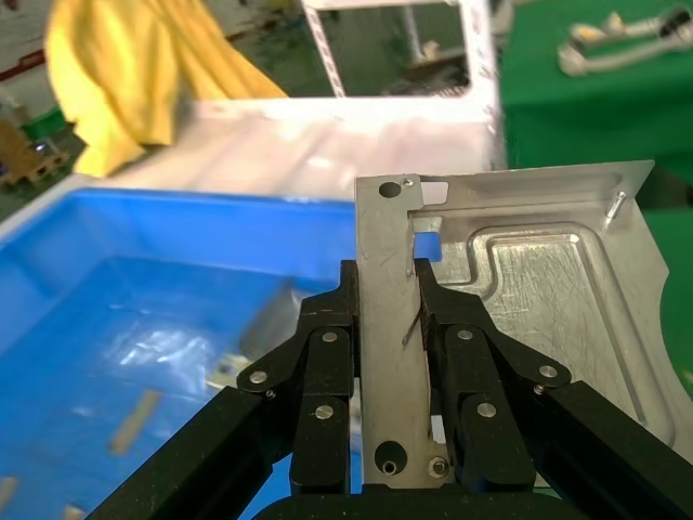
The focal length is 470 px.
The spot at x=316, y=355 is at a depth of 0.114 metres.
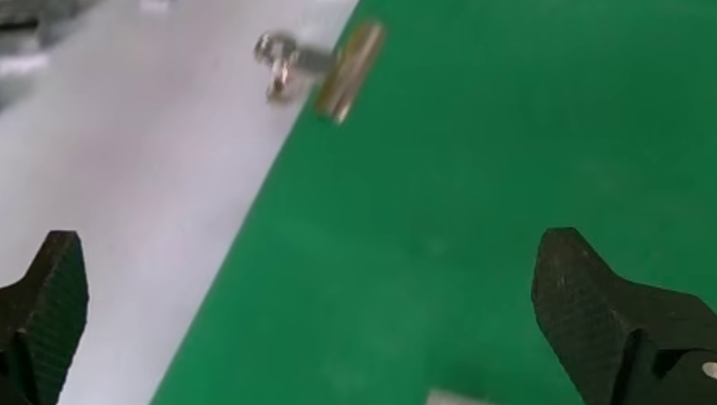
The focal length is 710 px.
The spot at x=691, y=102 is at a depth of 0.350 metres.
